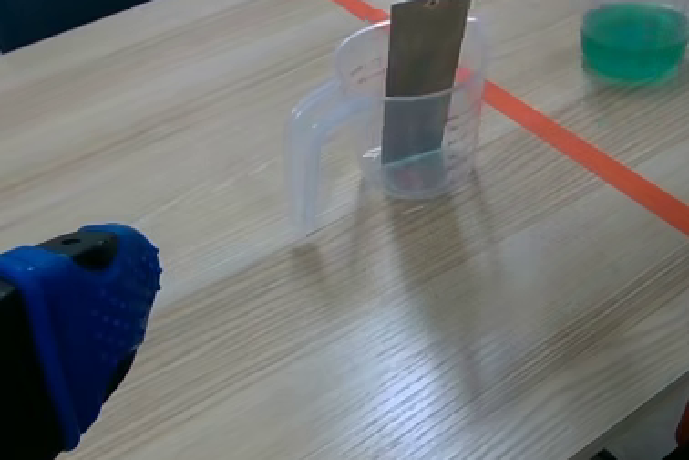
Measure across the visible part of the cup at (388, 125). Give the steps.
Real size: about 11.1 cm
Endpoints: (289, 130), (478, 122)
Size in pixels = sqrt((478 - 289)^2 + (130 - 122)^2) = 189 px
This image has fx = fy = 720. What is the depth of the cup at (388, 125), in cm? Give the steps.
Depth = focal length * real size / size in pixels = 720 * 11.1 / 189 = 42.3 cm
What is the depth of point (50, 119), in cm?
56.6
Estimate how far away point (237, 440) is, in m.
0.340
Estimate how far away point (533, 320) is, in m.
0.372
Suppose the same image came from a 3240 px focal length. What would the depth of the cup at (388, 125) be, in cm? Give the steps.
Depth = focal length * real size / size in pixels = 3240 * 11.1 / 189 = 190.3 cm
